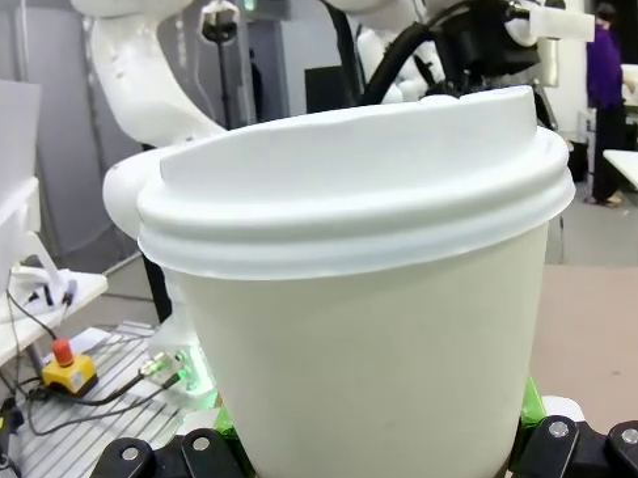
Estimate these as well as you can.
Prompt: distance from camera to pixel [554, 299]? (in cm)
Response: 64.9 centimeters

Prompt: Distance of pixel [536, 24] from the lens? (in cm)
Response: 32.6 centimeters

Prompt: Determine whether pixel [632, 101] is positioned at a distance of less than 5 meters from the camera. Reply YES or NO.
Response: YES

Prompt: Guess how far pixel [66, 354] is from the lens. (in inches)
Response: 29.4 inches

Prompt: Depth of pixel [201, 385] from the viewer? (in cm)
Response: 72.3 centimeters

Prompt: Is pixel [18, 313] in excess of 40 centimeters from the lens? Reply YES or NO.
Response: YES

